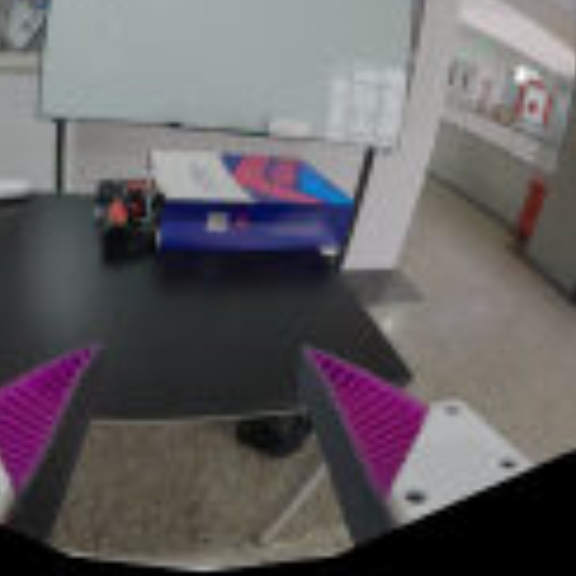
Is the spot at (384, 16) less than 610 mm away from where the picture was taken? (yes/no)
no
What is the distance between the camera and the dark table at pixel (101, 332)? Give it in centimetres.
52.9 cm
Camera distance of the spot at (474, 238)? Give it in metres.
3.470 m
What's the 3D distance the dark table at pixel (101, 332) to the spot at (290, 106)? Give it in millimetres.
952 mm
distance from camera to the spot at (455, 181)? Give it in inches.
184.1 in
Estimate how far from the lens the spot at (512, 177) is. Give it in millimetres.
3889 mm
